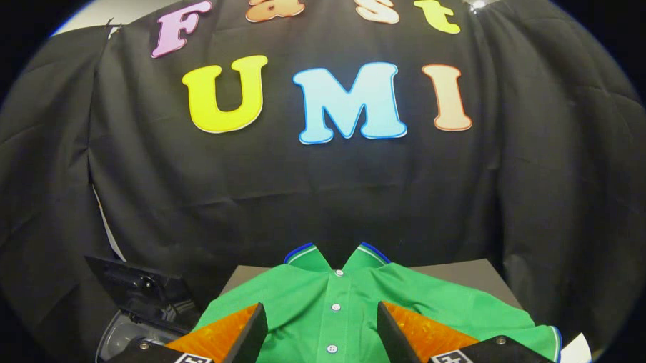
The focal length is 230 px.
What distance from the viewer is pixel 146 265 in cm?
71.5

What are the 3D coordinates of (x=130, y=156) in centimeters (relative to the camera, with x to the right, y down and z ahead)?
(-72.8, -14.2, 66.4)

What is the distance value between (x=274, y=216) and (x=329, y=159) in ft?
0.982

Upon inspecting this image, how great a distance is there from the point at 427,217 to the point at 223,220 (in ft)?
2.462

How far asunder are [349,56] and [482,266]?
77.2 cm

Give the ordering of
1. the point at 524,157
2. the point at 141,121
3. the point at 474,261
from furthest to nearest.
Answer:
1. the point at 141,121
2. the point at 524,157
3. the point at 474,261

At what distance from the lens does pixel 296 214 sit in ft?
2.667

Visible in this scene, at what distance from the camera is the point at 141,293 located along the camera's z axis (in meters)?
0.299

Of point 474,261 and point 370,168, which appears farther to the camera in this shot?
point 370,168

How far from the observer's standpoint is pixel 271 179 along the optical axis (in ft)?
2.594

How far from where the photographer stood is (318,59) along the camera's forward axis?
701 mm

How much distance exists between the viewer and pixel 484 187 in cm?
72.8

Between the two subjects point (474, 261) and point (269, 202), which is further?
point (269, 202)

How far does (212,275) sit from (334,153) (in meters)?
0.728

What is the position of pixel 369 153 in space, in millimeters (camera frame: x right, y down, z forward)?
(150, -109, 756)

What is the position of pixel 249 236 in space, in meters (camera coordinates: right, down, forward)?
(-0.273, 0.227, 0.816)

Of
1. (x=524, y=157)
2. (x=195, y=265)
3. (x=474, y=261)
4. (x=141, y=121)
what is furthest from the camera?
(x=195, y=265)

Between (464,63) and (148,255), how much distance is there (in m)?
1.489

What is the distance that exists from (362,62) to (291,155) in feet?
1.450

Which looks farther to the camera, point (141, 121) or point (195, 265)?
point (195, 265)

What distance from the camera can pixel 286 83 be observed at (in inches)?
28.75

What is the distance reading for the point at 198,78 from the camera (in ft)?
2.307

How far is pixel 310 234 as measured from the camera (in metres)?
0.826
